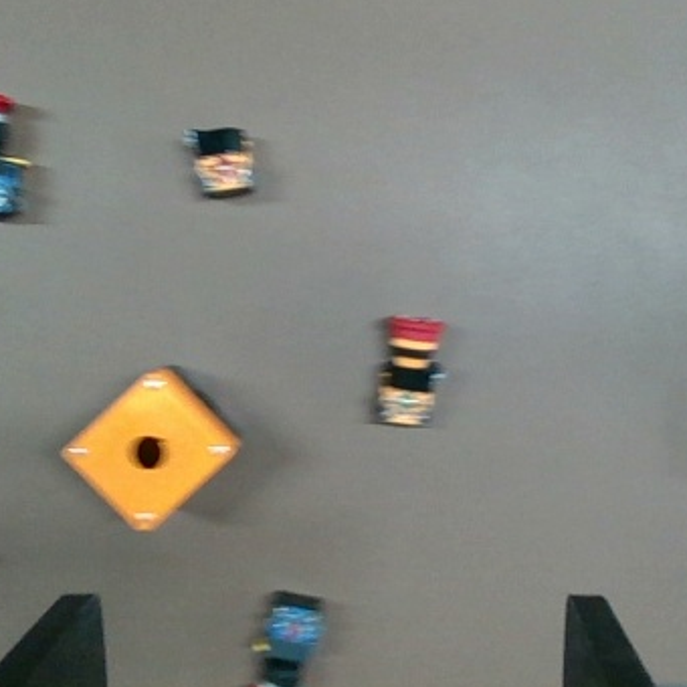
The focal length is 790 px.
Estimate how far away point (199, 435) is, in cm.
49.8
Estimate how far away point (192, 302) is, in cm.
55.2
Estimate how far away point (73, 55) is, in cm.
53.3
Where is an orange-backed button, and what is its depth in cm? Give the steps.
Location: (158, 443)
Edge pixels: (103, 496), (204, 400)
Size in pixels = √((204 - 103)² + (496 - 400)²) = 139 px
Physical size ≈ 8.7 cm
Depth = focal length × physical size / size in pixels = 790 × 8.7 / 139 = 49.4 cm
